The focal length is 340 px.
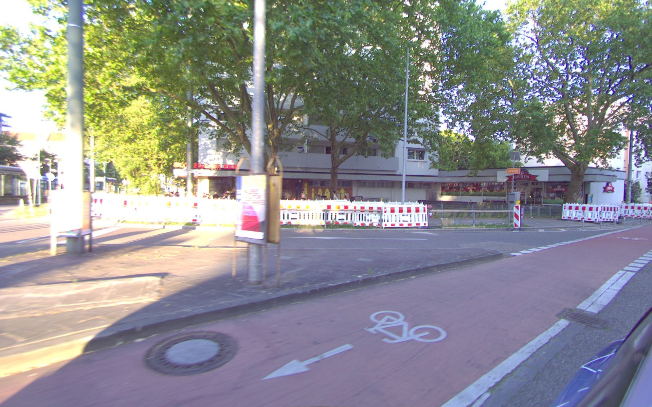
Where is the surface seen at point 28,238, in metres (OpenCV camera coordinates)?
(-8.33, 1.07, 9.57)

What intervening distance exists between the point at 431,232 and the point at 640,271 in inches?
288

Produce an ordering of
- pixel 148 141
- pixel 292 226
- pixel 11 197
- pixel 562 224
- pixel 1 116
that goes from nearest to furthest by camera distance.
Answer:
pixel 292 226 → pixel 562 224 → pixel 11 197 → pixel 148 141 → pixel 1 116

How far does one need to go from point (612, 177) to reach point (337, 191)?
953 inches

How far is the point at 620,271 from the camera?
6600 mm

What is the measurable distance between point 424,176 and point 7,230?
32.8 metres

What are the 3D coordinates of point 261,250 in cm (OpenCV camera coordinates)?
(-136, 110, 764)

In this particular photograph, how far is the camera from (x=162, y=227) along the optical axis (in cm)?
1399

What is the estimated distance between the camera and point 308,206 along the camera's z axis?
15.2 metres

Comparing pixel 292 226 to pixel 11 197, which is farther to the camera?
pixel 11 197

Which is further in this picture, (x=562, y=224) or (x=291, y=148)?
(x=291, y=148)

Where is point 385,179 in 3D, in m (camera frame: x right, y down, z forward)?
(7.00, -2.15, 36.96)

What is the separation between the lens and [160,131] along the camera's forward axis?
80.2ft

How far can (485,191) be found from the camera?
35919 mm

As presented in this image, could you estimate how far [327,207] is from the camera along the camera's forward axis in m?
15.2

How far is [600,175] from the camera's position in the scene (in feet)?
93.1

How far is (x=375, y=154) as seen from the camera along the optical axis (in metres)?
35.8

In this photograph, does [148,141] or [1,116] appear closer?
[148,141]

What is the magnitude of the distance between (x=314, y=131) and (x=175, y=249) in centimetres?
2152

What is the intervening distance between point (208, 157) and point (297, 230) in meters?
20.7

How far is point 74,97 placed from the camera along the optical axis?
673 cm

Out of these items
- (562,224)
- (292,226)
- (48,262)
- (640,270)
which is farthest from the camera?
(562,224)

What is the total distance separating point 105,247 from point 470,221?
16.6 m
